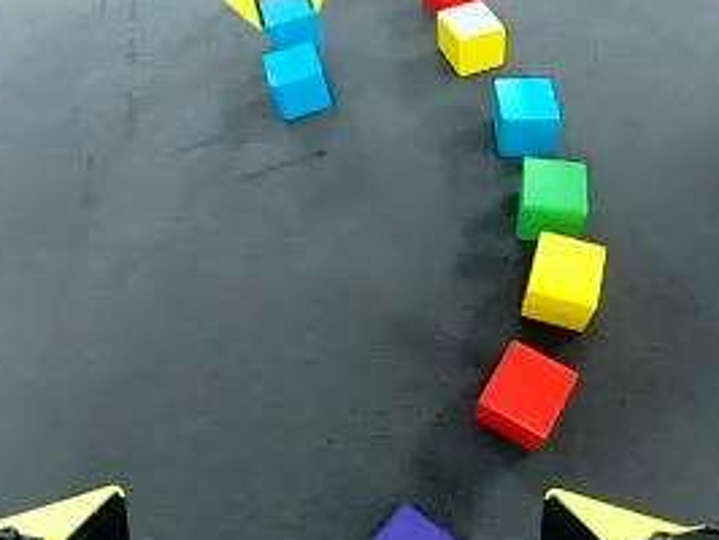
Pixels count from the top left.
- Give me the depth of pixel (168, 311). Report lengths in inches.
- 11.2 in.
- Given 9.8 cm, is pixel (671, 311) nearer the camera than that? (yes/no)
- No.
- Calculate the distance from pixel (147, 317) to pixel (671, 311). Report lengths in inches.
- 10.4 in.
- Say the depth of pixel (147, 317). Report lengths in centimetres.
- 28.4 cm.
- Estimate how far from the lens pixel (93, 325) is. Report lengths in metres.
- 0.286 m.
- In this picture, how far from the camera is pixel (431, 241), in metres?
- 0.279 m.
